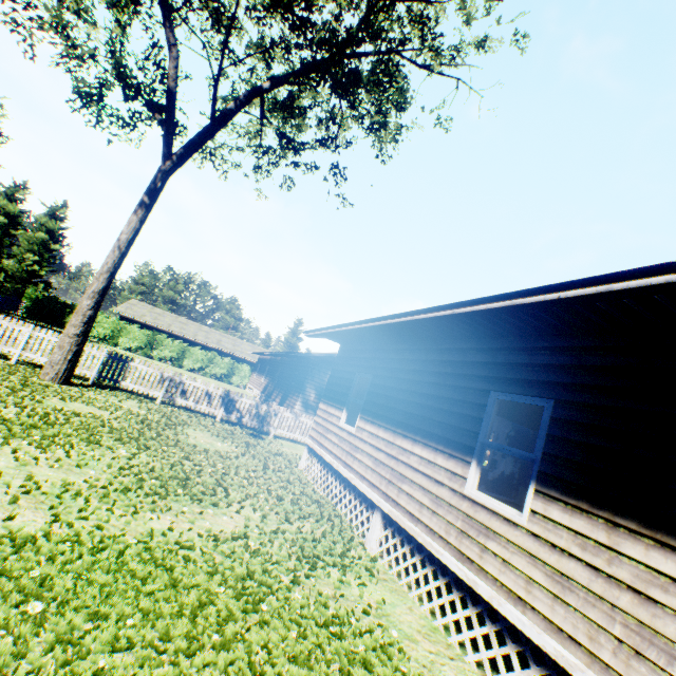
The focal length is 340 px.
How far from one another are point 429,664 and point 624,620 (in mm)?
2164

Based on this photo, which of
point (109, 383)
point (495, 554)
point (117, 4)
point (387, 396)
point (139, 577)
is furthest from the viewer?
point (109, 383)

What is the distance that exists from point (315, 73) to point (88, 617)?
17.2 metres

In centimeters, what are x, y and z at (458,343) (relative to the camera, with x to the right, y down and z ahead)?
(231, 11, 646)

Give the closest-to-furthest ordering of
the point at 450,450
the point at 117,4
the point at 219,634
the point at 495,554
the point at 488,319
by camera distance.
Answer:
the point at 219,634
the point at 495,554
the point at 488,319
the point at 450,450
the point at 117,4

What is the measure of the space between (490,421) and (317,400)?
1573 cm

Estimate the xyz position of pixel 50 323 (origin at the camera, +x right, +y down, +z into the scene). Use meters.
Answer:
(-28.05, -1.39, 32.94)

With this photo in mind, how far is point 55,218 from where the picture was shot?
3516cm

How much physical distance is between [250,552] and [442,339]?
505 cm

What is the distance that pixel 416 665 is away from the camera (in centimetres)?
385

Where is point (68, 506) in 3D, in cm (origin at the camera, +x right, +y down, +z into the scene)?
(-359, 224, 450)

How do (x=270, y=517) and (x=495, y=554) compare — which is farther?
(x=270, y=517)

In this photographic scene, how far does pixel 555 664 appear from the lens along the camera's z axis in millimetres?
3447

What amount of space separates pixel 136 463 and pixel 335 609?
4884mm

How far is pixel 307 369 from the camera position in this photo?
67.2ft

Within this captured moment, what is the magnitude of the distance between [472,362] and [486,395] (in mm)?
728

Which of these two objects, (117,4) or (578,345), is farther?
(117,4)

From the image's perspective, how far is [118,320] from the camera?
36188mm

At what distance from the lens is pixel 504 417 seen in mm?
14219

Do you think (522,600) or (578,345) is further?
(578,345)

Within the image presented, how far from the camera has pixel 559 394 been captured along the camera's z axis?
14.3 ft

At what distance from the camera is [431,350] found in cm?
716

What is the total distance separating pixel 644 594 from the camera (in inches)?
119
